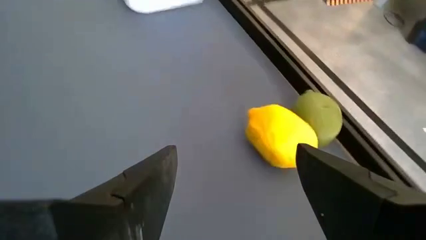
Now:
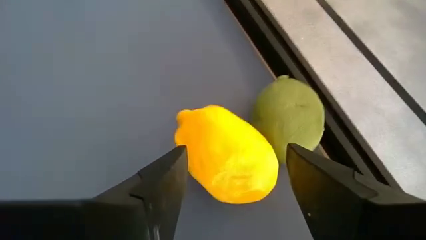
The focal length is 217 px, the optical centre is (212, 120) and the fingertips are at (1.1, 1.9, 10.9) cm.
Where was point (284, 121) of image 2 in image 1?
[317, 116]
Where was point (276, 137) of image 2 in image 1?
[313, 125]
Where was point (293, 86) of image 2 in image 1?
[320, 95]
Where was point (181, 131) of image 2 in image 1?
[253, 119]
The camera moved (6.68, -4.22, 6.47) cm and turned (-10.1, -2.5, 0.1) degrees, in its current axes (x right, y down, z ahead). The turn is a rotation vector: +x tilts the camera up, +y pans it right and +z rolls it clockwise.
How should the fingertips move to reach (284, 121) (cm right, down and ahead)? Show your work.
In image 1: (317, 116)
Lens distortion: small
Without the rotation = (317, 116) rotated by (10.1, 2.5, -0.1) degrees = (331, 76)
Parallax in x = 331 - 284 = 47 px
Pixels from centre = 331 - 212 = 119 px
Depth = (focal length * move right - pixels from centre * move ahead) / parallax = (217 * 6.68 - 119 * 6.47) / 47 = (1449.56 - 769.93) / 47 = 679.63 / 47 = 14.5 cm
Right of the camera = (x - centre x) * depth / focal length = (284 - 212) * 14.5 / 217 = 4.8 cm
Down from the camera = (y - centre y) * depth / focal length = (121 - 120) * 14.5 / 217 = 0.1 cm
From the fingertips = (right, down, depth) - fingertips = (4.8, 0.1, 14.5) - (1.1, 1.9, 10.9) = (3.7, -1.8, 3.6) cm
If I closed now, would that point be between the fingertips? no
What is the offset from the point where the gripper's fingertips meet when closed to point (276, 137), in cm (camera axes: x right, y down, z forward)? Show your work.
In image 1: (313, 125)
Lens distortion: small
Without the rotation = (313, 125) rotated by (10.1, 2.5, -0.1) degrees = (326, 86)
Parallax in y = 86 - 137 = -51 px
Pixels from centre = 86 - 120 = -34 px
Depth = (focal length * move down - pixels from centre * move ahead) / parallax = (217 * (-4.22) - (-34) * 6.47) / (-51) = (-915.74 - (-219.98)) / (-51) = -695.76 / (-51) = 13.6 cm
Right of the camera = (x - centre x) * depth / focal length = (276 - 212) * 13.6 / 217 = 4.0 cm
Down from the camera = (y - centre y) * depth / focal length = (137 - 120) * 13.6 / 217 = 1.1 cm
From the fingertips = (right, down, depth) - fingertips = (4.0, 1.1, 13.6) - (1.1, 1.9, 10.9) = (2.9, -0.8, 2.7) cm
If I closed now, would that point be between the fingertips? no
